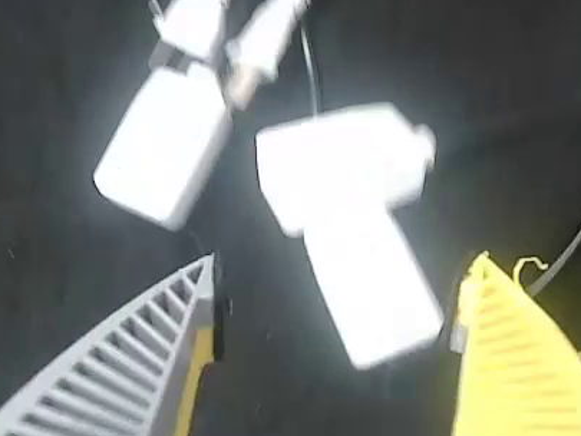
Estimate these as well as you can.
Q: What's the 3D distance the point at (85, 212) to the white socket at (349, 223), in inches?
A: They're about 4.0in apart.
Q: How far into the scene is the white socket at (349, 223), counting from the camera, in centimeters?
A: Maybe 20.2cm.
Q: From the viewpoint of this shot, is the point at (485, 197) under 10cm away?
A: nope
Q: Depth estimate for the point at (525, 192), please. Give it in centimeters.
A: Somewhere near 22.0cm.
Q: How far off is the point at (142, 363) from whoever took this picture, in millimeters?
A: I'd estimate 101mm.
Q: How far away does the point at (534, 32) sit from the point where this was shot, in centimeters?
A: It's 23.2cm away.
